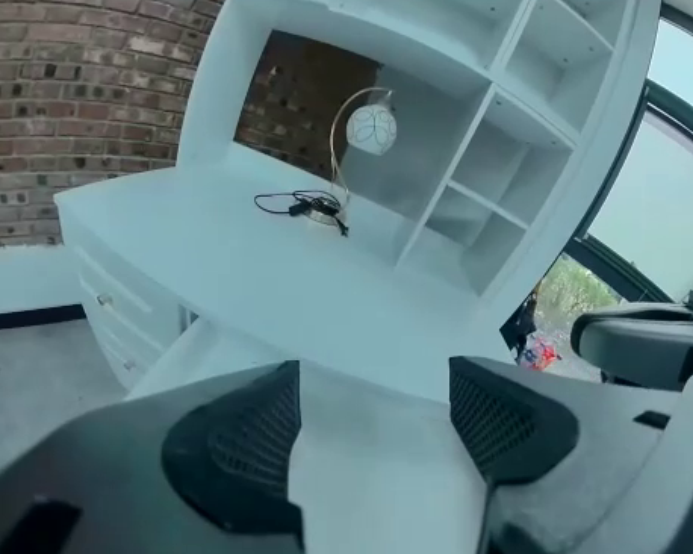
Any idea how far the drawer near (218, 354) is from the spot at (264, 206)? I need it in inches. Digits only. 15.3
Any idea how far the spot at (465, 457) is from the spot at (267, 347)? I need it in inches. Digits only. 15.9
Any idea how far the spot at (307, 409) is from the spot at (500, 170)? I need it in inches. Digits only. 35.2
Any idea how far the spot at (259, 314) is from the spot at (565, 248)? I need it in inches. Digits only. 46.2
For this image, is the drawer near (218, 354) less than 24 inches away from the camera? Yes.
